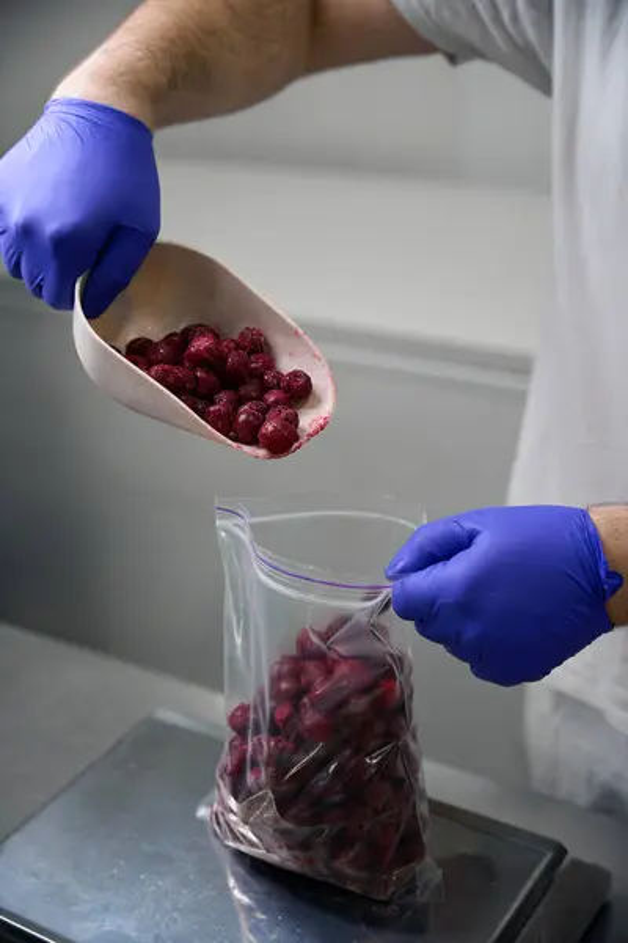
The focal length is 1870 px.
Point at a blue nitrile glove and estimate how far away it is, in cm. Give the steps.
Pixel: (506, 588)
Endpoints: (394, 585), (616, 591)
Span in the image = sqrt((616 - 394)**2 + (591 - 585)**2) = 222 px
Actual span ~ 12.9 cm
Distance from the camera = focal length * actual span / span in the image = 1870 * 12.9 / 222 = 108.7 cm
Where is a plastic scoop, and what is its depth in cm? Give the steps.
Pixel: (184, 305)
Endpoints: (74, 305), (332, 381)
Span in the image = sqrt((332 - 74)**2 + (381 - 305)**2) = 269 px
Actual span ~ 17.5 cm
Distance from the camera = focal length * actual span / span in the image = 1870 * 17.5 / 269 = 121.7 cm
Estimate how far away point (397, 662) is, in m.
1.14
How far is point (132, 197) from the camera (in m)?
1.22
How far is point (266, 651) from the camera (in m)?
1.15
